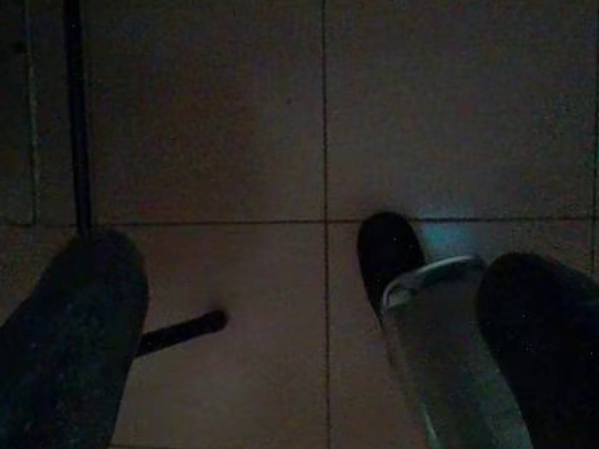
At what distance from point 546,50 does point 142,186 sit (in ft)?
1.606

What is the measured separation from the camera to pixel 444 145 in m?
0.628

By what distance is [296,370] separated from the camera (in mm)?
677

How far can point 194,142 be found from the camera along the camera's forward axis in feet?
2.173

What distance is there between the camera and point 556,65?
23.85 inches

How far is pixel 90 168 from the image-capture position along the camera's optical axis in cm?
68.4

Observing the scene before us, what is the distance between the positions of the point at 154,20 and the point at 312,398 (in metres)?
0.502

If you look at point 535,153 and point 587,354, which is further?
point 535,153

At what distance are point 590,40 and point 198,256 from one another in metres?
0.506

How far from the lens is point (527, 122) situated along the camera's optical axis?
0.614 m

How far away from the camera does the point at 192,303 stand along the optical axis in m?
0.690

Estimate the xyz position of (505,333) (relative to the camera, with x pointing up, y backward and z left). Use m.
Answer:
(-0.019, -0.095, -0.036)

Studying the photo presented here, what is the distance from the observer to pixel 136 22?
0.658m

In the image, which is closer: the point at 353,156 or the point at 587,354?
the point at 587,354

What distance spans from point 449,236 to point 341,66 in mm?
233

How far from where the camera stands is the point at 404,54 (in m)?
0.624

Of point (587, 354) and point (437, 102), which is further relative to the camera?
point (437, 102)

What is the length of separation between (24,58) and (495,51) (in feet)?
1.857

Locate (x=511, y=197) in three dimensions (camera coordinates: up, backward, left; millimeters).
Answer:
(30, -621, -237)

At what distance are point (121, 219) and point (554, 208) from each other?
51.5 cm

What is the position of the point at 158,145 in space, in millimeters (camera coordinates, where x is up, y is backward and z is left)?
(98, -672, 174)
